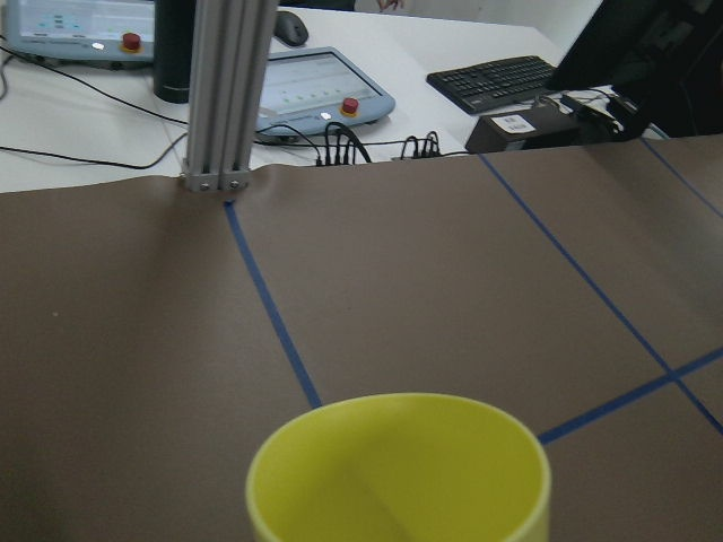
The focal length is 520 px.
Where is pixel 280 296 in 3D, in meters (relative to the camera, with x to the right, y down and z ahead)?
(-0.079, 0.023, 0.512)

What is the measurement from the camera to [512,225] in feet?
2.365

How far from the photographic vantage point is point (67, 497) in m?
0.340

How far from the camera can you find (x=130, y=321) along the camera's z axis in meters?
0.444

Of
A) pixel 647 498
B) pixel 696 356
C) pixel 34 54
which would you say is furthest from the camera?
pixel 34 54

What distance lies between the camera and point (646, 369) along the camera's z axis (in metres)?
0.596

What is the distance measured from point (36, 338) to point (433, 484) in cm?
37.0

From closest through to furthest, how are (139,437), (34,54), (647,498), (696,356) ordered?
(139,437) < (647,498) < (696,356) < (34,54)

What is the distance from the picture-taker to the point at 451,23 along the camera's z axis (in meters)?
1.466

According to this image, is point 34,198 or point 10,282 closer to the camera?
point 10,282

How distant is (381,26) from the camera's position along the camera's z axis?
4.216 feet

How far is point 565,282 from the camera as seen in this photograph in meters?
0.664

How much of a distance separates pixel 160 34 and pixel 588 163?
730mm

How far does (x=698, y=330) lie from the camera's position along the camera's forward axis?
67.9 centimetres

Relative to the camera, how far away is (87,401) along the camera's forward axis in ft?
1.271

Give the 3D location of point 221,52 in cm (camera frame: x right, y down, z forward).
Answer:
(-13.2, -20.8, 49.4)

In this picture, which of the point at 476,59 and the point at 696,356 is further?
the point at 476,59

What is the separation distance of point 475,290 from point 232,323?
0.280m

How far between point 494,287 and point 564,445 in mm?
196

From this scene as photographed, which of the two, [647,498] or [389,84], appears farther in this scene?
[389,84]

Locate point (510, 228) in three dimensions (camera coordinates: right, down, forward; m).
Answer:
(0.202, -0.061, 0.712)

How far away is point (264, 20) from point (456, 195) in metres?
0.350

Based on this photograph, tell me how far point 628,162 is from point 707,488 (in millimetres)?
661
